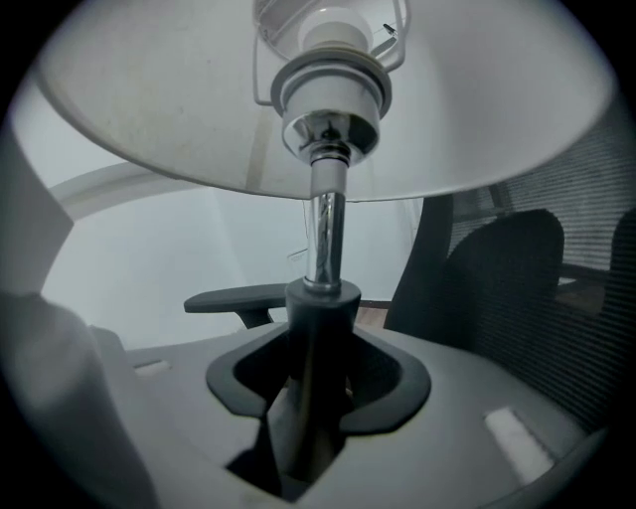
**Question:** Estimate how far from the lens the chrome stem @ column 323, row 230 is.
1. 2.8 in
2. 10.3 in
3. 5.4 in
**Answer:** 1

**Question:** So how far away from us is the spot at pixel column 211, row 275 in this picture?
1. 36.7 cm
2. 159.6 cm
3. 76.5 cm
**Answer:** 3

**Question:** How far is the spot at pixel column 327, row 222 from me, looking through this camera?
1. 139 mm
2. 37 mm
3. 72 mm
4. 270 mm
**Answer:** 3

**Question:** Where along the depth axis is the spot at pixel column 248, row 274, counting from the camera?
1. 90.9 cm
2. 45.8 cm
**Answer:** 1

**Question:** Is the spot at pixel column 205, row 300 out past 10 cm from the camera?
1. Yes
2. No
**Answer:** 1

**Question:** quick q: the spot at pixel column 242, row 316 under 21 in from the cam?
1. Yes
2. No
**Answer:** 1

